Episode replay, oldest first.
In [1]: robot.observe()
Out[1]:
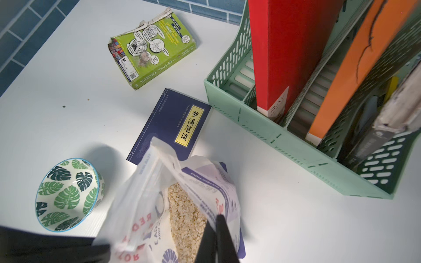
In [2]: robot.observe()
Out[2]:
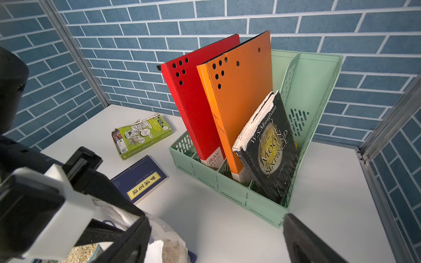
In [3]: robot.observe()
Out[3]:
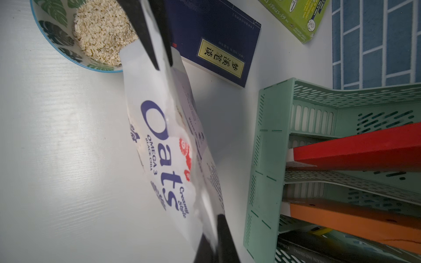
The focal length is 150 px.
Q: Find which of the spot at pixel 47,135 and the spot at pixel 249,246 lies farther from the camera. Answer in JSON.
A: {"answer": "spot at pixel 249,246"}
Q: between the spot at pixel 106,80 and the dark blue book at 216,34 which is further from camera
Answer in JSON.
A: {"answer": "dark blue book at 216,34"}
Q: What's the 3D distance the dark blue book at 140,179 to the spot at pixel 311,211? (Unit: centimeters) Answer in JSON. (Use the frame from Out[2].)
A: {"answer_cm": 48}
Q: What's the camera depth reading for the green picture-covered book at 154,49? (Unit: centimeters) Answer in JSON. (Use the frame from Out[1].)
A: {"answer_cm": 38}
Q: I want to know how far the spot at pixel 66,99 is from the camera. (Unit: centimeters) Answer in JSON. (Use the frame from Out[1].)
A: {"answer_cm": 40}
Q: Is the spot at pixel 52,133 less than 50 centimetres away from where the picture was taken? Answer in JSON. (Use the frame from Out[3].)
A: {"answer": true}
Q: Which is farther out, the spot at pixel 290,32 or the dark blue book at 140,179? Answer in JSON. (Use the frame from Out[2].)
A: {"answer": "dark blue book at 140,179"}
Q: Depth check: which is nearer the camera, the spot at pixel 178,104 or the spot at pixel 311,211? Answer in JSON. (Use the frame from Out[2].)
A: {"answer": "spot at pixel 178,104"}
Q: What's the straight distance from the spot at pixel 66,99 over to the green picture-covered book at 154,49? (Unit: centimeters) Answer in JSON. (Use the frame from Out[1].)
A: {"answer_cm": 27}
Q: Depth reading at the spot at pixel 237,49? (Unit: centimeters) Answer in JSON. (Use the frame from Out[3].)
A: {"answer_cm": 30}
